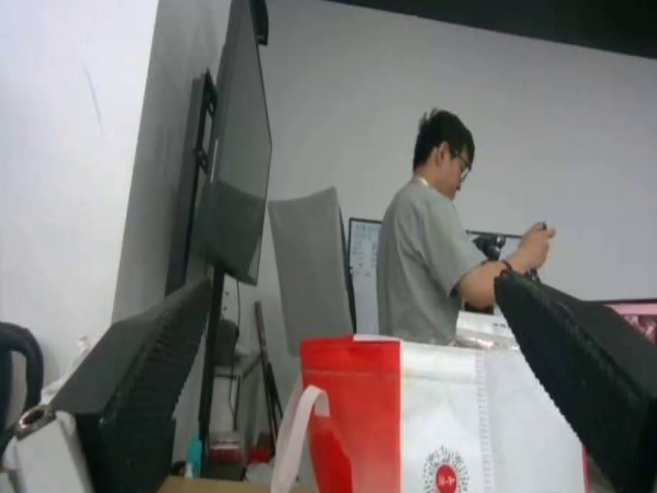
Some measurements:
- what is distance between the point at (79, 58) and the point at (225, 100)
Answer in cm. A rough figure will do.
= 38
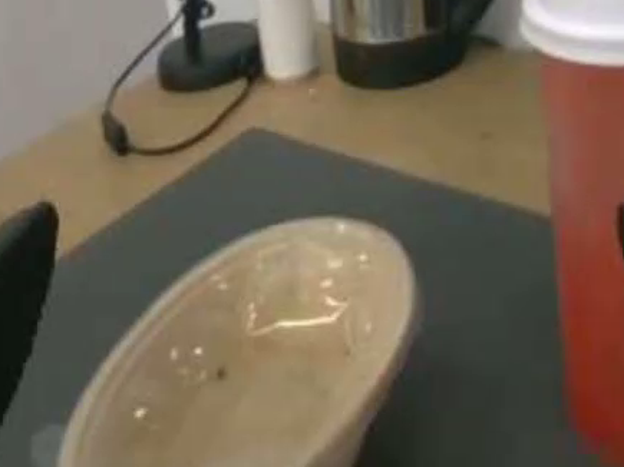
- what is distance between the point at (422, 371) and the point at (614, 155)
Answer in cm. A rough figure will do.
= 18
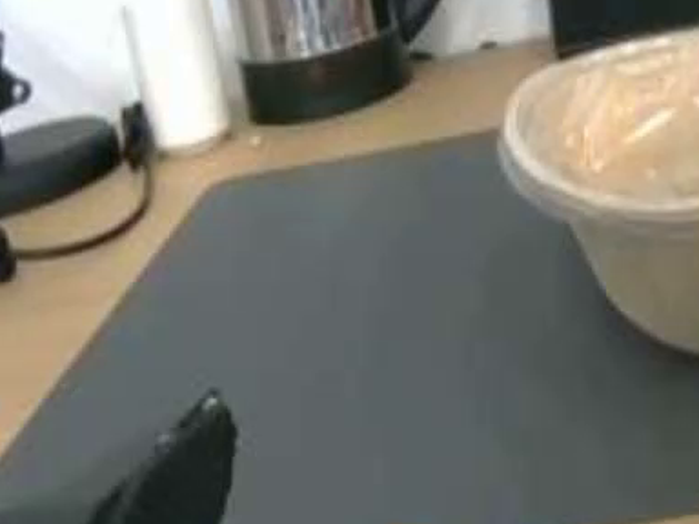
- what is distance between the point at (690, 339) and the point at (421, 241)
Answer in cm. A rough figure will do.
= 21
